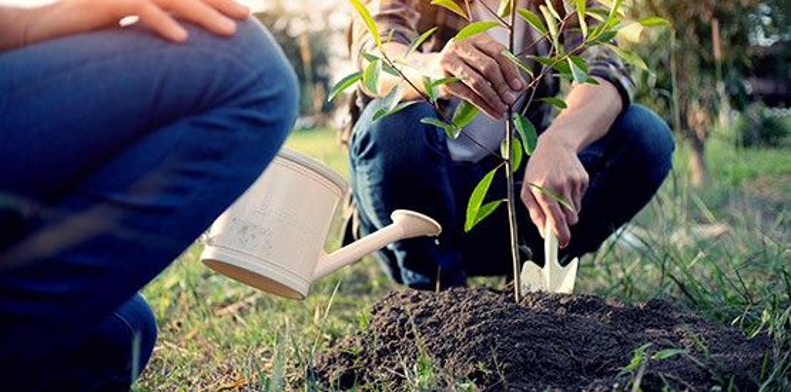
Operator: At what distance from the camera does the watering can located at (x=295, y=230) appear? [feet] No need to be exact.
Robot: 6
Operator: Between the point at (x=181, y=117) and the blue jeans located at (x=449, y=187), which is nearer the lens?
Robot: point at (x=181, y=117)
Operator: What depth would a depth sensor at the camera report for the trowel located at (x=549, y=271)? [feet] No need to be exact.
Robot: 6
